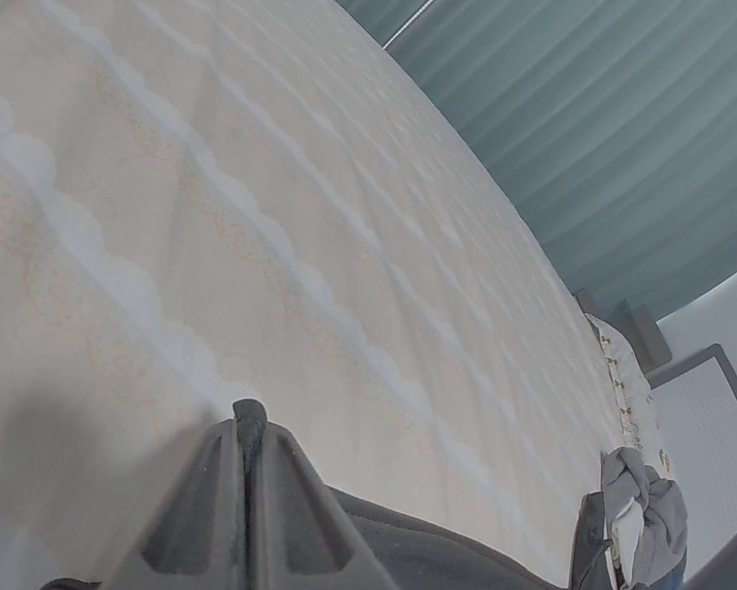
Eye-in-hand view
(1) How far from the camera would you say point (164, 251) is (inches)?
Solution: 4.7 inches
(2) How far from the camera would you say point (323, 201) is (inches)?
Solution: 9.0 inches
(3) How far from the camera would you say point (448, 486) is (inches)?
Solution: 8.0 inches
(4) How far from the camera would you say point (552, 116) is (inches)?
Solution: 50.1 inches
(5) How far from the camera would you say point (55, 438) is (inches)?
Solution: 2.7 inches
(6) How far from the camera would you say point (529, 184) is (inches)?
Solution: 56.5 inches
